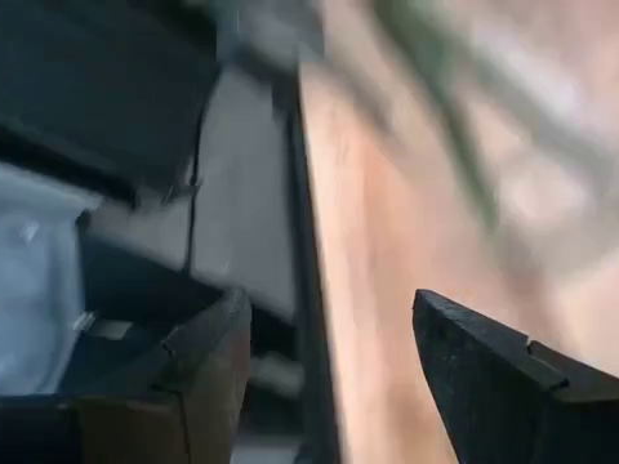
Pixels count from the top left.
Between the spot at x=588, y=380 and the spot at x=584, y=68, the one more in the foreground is the spot at x=588, y=380.
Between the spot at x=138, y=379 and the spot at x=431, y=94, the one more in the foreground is the spot at x=138, y=379.
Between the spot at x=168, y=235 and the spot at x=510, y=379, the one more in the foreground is the spot at x=510, y=379.
